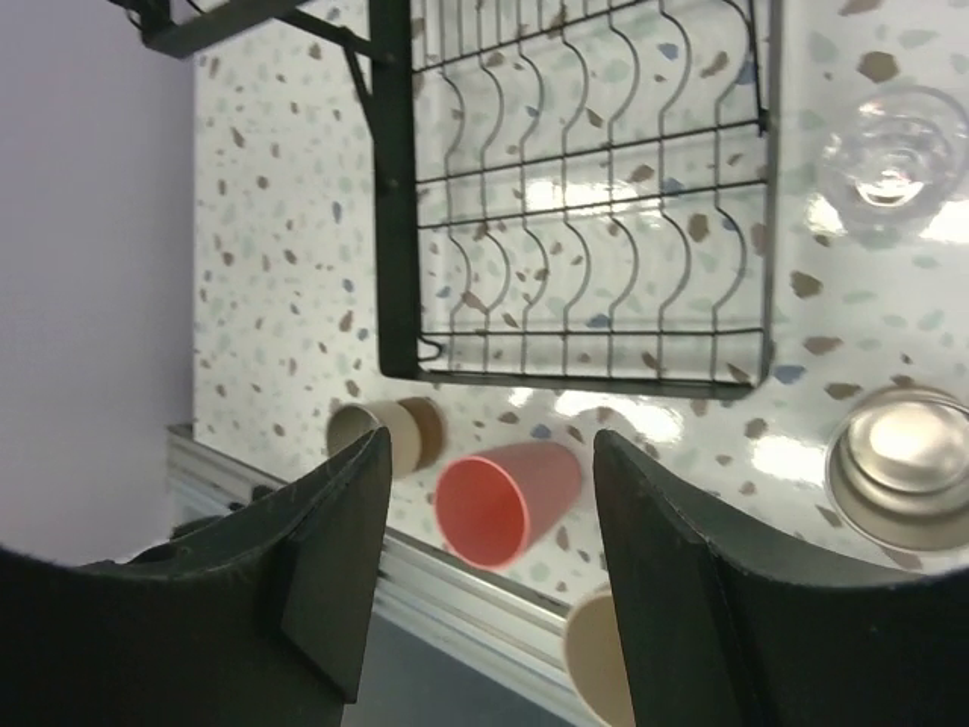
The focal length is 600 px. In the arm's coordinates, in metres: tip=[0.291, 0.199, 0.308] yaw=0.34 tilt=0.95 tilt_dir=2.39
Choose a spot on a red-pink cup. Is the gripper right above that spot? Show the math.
Red-pink cup: at (500, 499)
Spot straight below the gripper: (736, 374)
Gap right in the image: about -0.158 m
Gap up in the image: about -0.098 m
Image right, in the arm's axes = (cos(yaw), sin(yaw)) = (cos(0.34), sin(0.34)) = (0.943, 0.333)
Image up, in the arm's axes = (-sin(yaw), cos(yaw)) = (-0.333, 0.943)
Move = gap right * image right + gap up * image up = -0.158 * (0.943, 0.333) + (-0.098) * (-0.333, 0.943) = (-0.116, -0.145) m
New position = tip + move = (0.291, 0.199) + (-0.116, -0.145) = (0.175, 0.054) m
Length of the move = sqrt((-0.116)^2 + (-0.145)^2) = 0.186 m
Lined up (within 0.02 m)? 0.186 >= 0.02, so no
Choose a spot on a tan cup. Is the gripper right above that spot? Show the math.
Tan cup: at (591, 642)
Spot straight below the gripper: (736, 374)
Gap right in the image: about -0.059 m
Gap up in the image: about -0.160 m
Image right, in the arm's axes = (cos(yaw), sin(yaw)) = (cos(0.34), sin(0.34)) = (0.943, 0.333)
Image up, in the arm's axes = (-sin(yaw), cos(yaw)) = (-0.333, 0.943)
Move = gap right * image right + gap up * image up = -0.059 * (0.943, 0.333) + (-0.160) * (-0.333, 0.943) = (-0.002, -0.171) m
New position = tip + move = (0.291, 0.199) + (-0.002, -0.171) = (0.289, 0.028) m
Length of the move = sqrt((-0.002)^2 + (-0.171)^2) = 0.171 m
Lined up (within 0.02 m)? 0.171 >= 0.02, so no
